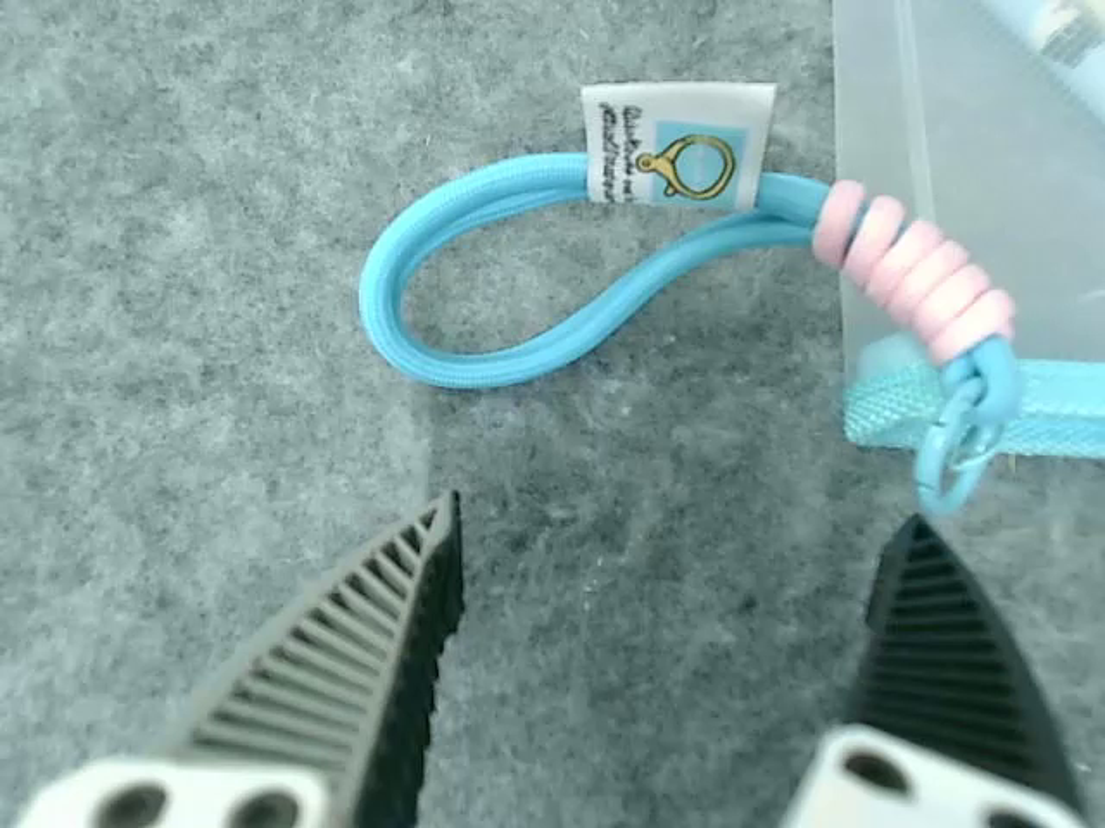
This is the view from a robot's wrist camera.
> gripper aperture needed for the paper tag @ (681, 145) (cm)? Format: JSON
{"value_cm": 2.6}
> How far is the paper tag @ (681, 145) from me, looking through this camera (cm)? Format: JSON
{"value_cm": 11.4}
